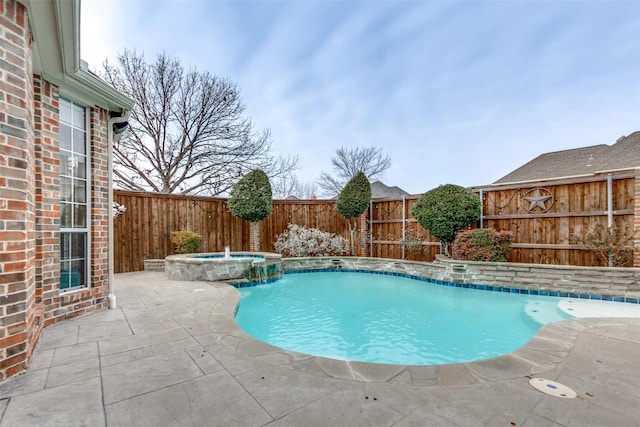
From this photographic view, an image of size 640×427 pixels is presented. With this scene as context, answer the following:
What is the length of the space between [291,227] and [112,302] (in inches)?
258

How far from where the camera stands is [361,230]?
1036cm

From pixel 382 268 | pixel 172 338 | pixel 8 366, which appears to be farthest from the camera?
pixel 382 268

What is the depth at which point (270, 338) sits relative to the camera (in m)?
3.89

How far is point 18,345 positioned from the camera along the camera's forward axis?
222cm

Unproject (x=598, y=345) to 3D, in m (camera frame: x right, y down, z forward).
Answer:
(2.67, 1.26, 2.82)

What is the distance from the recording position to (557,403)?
185 cm

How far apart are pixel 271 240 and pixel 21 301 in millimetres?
8289

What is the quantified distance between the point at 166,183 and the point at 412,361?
13172 millimetres

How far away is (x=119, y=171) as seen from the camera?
1265 cm

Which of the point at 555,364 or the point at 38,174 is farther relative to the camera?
the point at 38,174

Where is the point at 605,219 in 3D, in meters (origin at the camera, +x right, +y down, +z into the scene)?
(5.84, 0.12, 6.03)

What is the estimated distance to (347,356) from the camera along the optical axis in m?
3.29

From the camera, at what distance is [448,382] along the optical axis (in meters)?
2.13

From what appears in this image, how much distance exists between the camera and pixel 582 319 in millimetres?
3596

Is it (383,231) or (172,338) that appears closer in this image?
(172,338)

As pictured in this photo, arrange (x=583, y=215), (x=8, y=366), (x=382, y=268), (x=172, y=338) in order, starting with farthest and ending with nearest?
(x=382, y=268), (x=583, y=215), (x=172, y=338), (x=8, y=366)

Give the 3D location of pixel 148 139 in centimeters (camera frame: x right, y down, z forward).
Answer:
(-753, -325, 1294)

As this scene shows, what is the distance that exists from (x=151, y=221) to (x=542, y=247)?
33.0ft

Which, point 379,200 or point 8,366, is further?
point 379,200

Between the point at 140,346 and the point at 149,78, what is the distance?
42.7ft

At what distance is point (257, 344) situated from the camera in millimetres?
2859

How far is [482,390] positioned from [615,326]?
2655 mm
